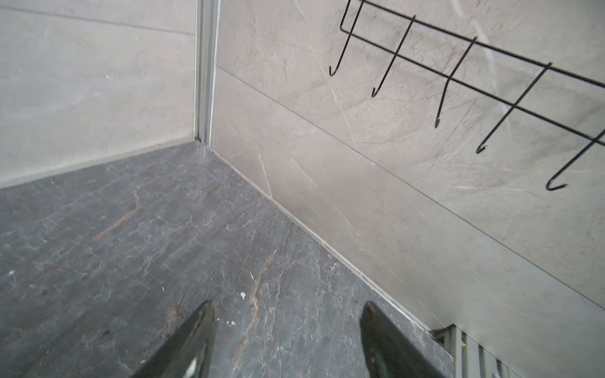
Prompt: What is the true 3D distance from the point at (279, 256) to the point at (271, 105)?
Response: 29.6 cm

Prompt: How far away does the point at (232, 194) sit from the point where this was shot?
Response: 47.2 cm

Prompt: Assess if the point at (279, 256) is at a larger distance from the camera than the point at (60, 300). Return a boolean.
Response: true

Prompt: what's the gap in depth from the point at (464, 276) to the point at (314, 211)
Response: 12.6 cm

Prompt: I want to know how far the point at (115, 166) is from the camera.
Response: 43.4 cm

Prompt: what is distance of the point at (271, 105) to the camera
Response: 46.0 cm

